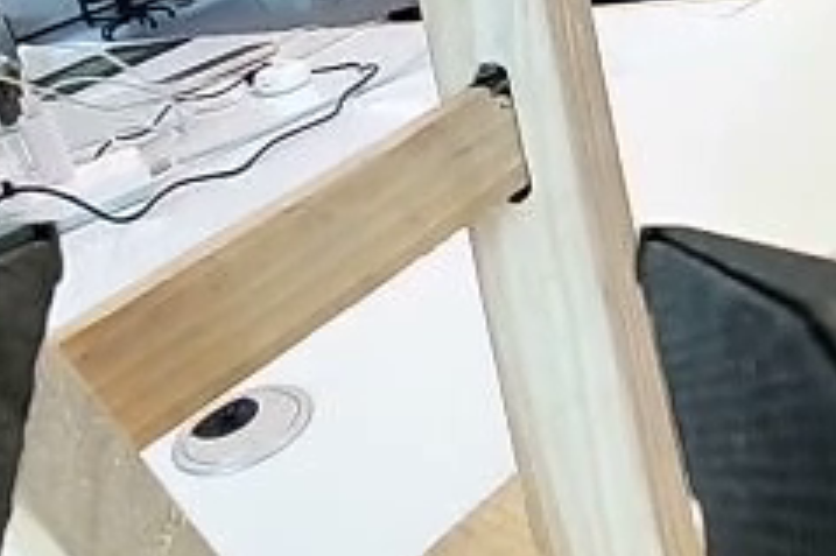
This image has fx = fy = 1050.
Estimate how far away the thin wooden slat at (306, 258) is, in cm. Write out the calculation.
Physical span ≈ 2.3 cm
Edges: (275, 209), (341, 312)
Span in pixels = √((341 - 275)² + (312 - 209)²) = 122 px
Distance = focal length × physical span / span in pixels = 1050 × 2.3 / 122 = 19.8 cm
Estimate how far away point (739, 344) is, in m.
0.078
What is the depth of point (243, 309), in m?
0.186
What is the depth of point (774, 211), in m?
0.455
